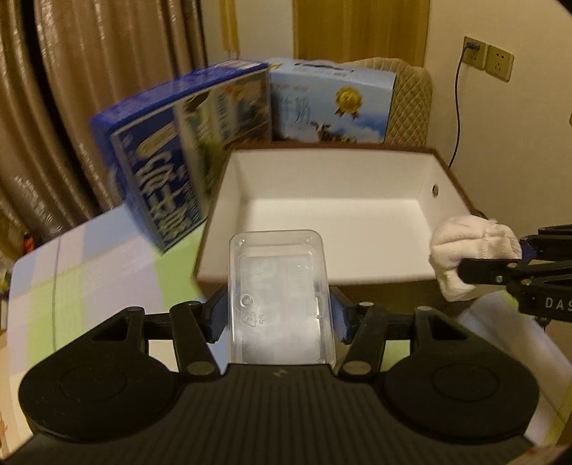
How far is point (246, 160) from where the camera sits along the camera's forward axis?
1.372 ft

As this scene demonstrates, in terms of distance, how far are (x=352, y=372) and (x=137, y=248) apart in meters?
0.439

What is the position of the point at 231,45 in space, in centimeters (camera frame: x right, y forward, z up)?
(-15.8, 72.1, 59.6)

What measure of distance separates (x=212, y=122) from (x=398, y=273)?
0.350m

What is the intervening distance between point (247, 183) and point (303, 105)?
0.174 meters

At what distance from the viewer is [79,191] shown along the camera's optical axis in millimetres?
1120

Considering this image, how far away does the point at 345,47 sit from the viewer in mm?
525

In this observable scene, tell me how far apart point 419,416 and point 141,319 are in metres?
0.089

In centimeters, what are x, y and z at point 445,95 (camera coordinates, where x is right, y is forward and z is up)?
(53.6, 66.6, 42.7)

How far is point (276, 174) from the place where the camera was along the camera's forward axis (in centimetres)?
43.7

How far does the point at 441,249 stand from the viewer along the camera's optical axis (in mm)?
166

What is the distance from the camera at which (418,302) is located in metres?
0.256

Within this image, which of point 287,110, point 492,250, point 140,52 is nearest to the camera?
point 492,250

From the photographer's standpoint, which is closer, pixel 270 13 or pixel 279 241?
pixel 279 241

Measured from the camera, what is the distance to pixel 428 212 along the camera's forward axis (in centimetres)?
42.2

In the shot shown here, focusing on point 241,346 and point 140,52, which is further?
point 140,52

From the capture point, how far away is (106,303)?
0.336m

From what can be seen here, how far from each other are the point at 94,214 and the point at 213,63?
103.9 cm

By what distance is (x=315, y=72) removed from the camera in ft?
1.334

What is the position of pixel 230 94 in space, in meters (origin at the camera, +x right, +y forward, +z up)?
(-0.073, 0.354, 0.196)

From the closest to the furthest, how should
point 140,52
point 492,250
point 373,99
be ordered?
point 492,250 < point 373,99 < point 140,52

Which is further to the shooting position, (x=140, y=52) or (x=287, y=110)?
(x=140, y=52)

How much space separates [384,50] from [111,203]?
1.464 m
